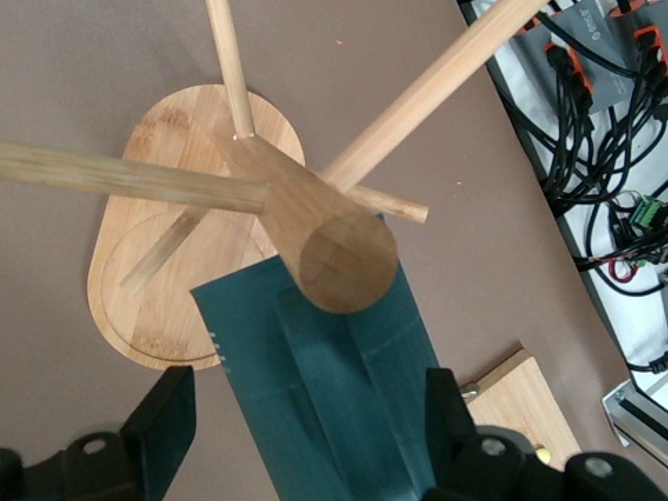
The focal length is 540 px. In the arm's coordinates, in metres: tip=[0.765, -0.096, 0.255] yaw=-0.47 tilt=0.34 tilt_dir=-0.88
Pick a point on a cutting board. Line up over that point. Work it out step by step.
Cutting board: pixel (149, 319)
Spot straight below the gripper: (308, 409)
Error right in the image: about -0.058 m
Error up in the image: about -0.069 m (measured in the arm's xy plane; from this camera angle, the point appears above the landing spot)
Image right, in the arm's axes = (cos(yaw), sin(yaw)) = (cos(-0.47), sin(-0.47)) = (0.892, -0.453)
Image up, in the arm's axes = (-sin(yaw), cos(yaw)) = (0.453, 0.892)
Move = error right * image right + error up * image up = -0.058 * (0.892, -0.453) + (-0.069) * (0.453, 0.892) = (-0.083, -0.035) m
Target = tip + move = (0.765, -0.096) + (-0.083, -0.035) = (0.682, -0.131) m
Distance to move = sqrt((-0.083)^2 + (-0.035)^2) = 0.090 m
Lined up to begin with (within 0.02 m)? 0.090 >= 0.02, so no
